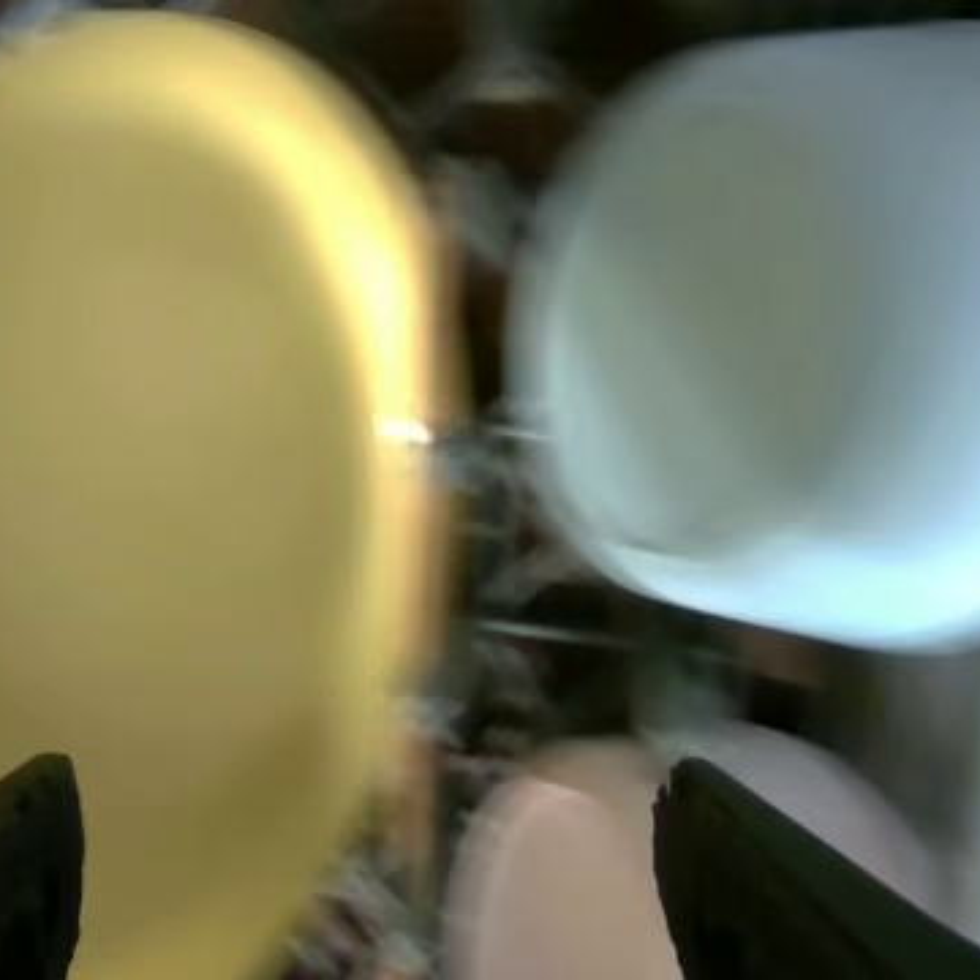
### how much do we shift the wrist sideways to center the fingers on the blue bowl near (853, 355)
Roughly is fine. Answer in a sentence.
Taken left-right from the claw, the blue bowl near (853, 355) is located 3 in right.

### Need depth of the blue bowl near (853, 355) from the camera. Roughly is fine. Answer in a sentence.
Judging by eye, the blue bowl near (853, 355) is 5 in from the camera.

